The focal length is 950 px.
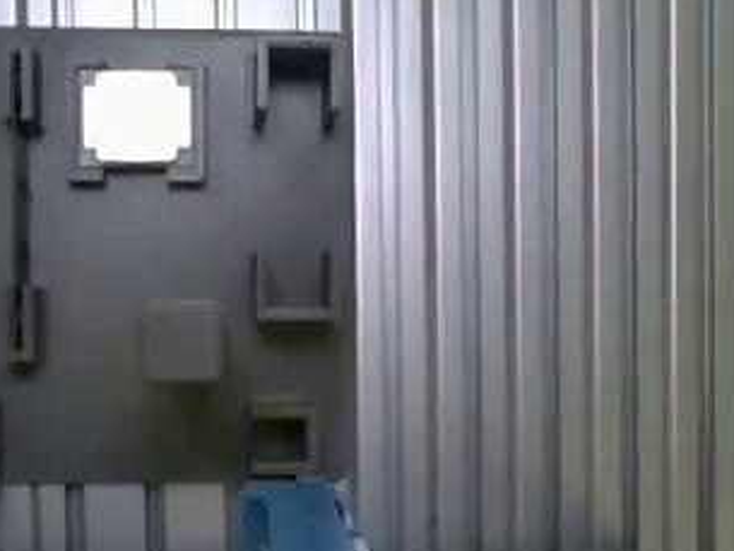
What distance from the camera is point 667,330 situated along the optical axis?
0.49 metres

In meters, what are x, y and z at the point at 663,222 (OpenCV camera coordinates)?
(0.145, -0.025, 0.495)

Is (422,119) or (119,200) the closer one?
(119,200)

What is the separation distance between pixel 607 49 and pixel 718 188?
89 millimetres

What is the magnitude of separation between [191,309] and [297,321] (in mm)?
117

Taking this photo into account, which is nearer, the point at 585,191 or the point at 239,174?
the point at 239,174

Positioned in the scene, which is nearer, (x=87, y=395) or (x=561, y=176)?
(x=87, y=395)

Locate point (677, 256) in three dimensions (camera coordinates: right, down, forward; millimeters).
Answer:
(153, -8, 495)

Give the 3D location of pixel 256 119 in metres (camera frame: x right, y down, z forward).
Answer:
(-0.053, -0.072, 0.450)

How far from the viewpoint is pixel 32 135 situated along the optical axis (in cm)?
44.0

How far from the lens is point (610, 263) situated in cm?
48.8

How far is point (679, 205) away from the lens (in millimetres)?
498

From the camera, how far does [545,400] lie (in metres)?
0.48

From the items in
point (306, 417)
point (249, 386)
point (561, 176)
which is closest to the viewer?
point (306, 417)

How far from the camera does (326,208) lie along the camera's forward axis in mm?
465

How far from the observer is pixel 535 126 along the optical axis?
1.602 feet

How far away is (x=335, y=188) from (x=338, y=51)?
0.06m

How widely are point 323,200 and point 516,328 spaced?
115mm

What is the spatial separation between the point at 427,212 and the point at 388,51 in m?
0.08

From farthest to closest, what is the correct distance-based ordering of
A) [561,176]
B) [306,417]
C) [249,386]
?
[561,176], [249,386], [306,417]

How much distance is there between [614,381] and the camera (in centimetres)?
48.4

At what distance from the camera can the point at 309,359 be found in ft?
1.51

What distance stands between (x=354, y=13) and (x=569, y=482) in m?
0.25
